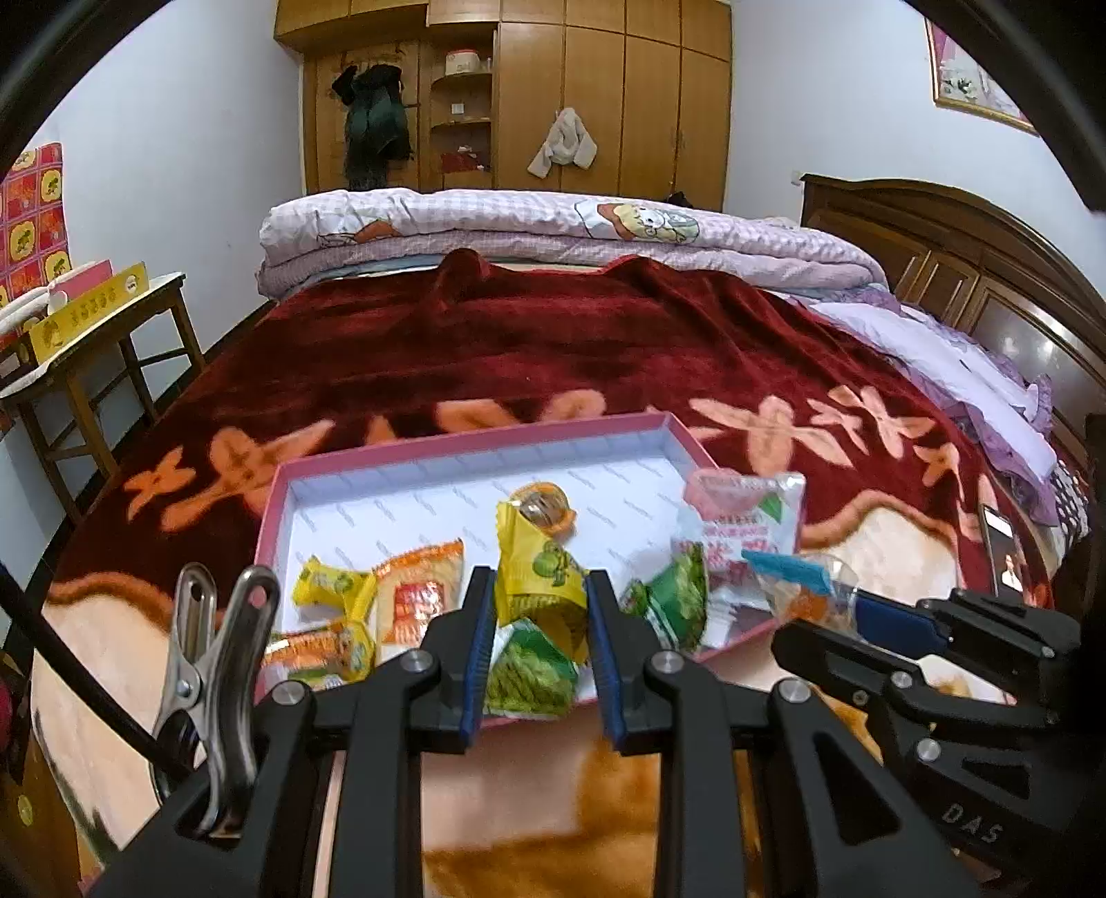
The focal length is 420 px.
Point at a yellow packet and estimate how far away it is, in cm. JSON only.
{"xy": [539, 581], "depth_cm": 10.2}
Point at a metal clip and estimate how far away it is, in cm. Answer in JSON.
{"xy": [209, 671], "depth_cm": 4.6}
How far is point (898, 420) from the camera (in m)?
0.409
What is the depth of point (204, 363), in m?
1.023
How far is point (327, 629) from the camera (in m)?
0.169
